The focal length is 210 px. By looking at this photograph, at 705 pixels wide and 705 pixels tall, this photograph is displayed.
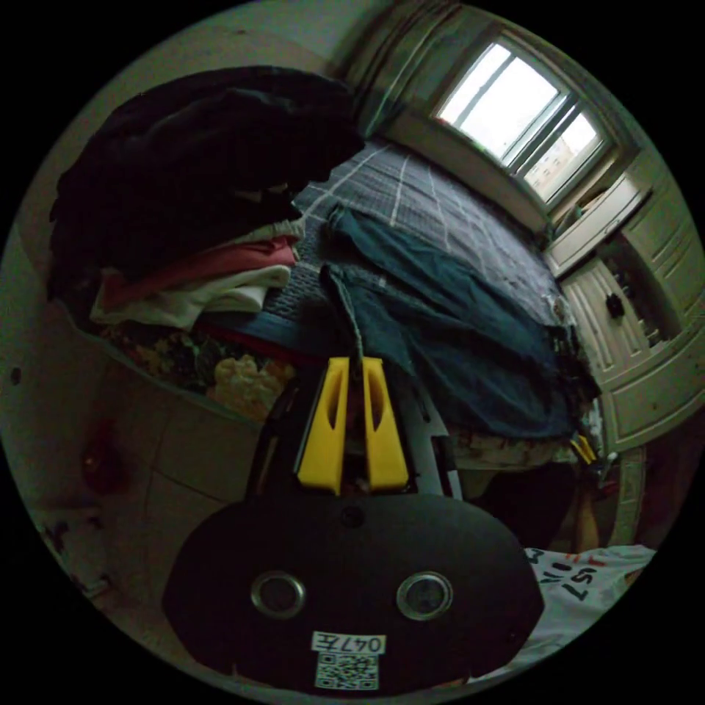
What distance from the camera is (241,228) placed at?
265 mm

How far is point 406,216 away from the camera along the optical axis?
70.9cm

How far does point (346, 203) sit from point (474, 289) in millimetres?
547

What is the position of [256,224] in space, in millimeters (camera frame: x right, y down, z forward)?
(-163, -225, 281)

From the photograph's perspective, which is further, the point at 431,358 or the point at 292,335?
the point at 431,358

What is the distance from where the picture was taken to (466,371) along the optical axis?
1.542 ft

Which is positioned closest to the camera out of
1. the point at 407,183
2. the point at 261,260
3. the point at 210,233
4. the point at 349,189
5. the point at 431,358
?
the point at 210,233

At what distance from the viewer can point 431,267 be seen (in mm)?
593

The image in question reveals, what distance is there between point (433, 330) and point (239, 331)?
1.358 feet

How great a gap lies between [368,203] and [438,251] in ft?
1.026

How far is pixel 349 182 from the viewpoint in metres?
0.683

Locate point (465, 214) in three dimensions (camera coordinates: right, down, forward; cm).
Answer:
(79.8, -103.8, 114.8)

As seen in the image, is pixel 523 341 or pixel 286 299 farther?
pixel 523 341

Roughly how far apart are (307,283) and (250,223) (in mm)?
158

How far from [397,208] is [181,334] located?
86.9cm

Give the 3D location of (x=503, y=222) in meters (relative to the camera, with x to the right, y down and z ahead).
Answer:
(1.739, -1.599, 1.734)

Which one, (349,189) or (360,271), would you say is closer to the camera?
(360,271)

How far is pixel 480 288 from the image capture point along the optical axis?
2.279 ft

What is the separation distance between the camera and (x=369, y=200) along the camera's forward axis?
659 millimetres

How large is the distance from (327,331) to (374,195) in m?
0.720

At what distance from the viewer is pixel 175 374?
0.282 m

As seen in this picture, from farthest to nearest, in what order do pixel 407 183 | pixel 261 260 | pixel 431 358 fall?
1. pixel 407 183
2. pixel 431 358
3. pixel 261 260

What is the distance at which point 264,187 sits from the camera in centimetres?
22.5
